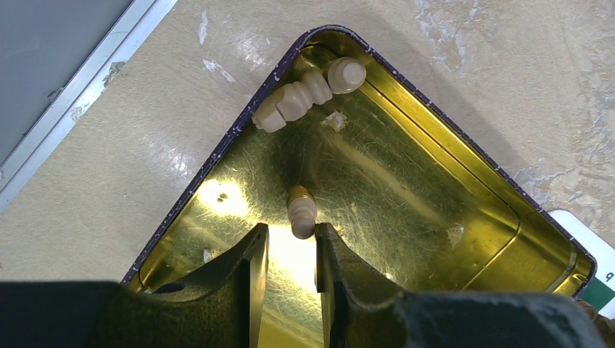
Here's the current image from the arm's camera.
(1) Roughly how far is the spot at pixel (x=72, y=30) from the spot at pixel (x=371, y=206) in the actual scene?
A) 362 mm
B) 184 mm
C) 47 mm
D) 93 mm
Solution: B
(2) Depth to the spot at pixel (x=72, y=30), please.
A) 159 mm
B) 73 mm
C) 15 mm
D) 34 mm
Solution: A
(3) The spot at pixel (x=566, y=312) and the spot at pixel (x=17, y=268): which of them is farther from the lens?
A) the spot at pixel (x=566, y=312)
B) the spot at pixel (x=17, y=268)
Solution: B
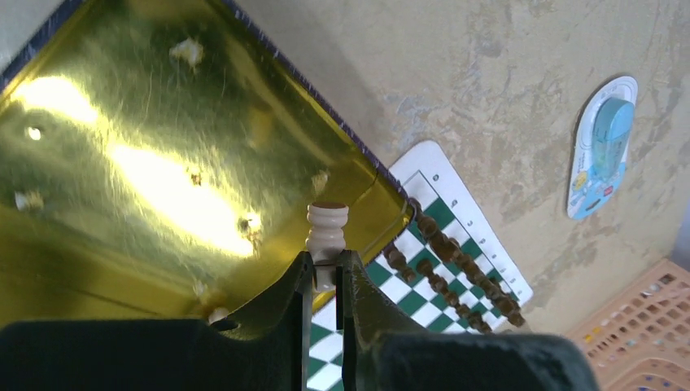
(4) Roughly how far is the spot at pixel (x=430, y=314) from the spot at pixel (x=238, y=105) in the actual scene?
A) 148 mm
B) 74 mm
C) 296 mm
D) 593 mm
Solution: C
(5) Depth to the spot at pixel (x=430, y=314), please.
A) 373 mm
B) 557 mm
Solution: A
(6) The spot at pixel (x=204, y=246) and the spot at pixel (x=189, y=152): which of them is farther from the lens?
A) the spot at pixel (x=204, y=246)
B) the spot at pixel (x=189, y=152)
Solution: A
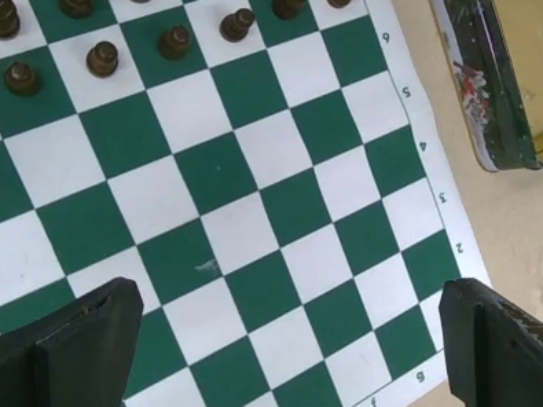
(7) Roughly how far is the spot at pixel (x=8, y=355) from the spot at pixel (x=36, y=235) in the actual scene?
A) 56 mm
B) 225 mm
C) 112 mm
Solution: B
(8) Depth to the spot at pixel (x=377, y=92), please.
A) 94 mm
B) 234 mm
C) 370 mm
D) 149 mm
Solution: C
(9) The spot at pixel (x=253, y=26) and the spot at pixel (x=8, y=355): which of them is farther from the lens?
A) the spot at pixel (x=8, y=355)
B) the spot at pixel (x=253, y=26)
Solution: B
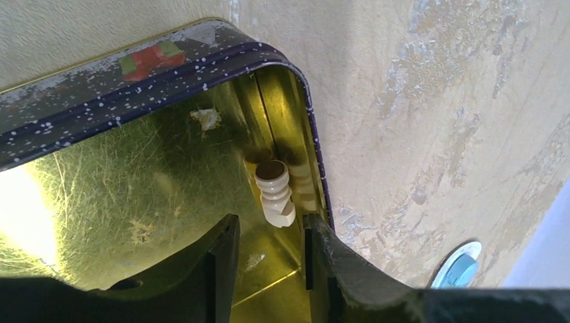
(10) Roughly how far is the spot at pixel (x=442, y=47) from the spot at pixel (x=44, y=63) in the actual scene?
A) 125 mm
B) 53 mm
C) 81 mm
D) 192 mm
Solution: D
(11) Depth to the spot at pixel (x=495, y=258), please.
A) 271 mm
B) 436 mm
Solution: B
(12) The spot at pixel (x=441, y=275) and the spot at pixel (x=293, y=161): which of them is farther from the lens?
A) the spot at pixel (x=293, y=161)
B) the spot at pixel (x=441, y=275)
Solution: B
